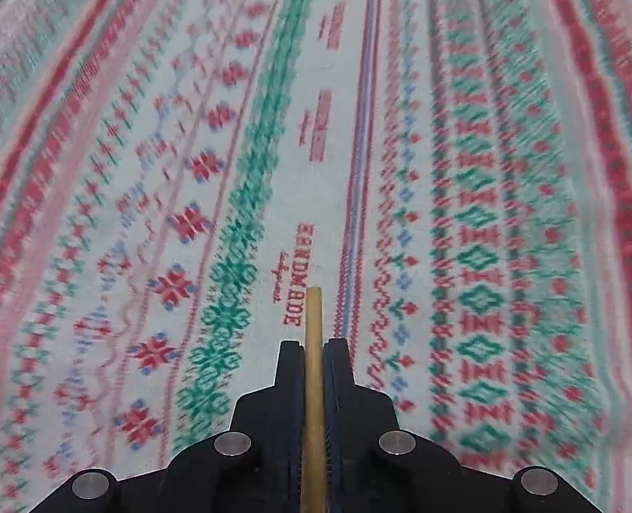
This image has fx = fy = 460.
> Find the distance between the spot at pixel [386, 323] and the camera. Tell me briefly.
Somewhere near 0.149 meters.
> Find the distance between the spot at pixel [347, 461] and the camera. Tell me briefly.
Somewhere near 0.067 meters.
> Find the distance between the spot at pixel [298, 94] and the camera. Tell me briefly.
Somewhere near 0.195 meters.
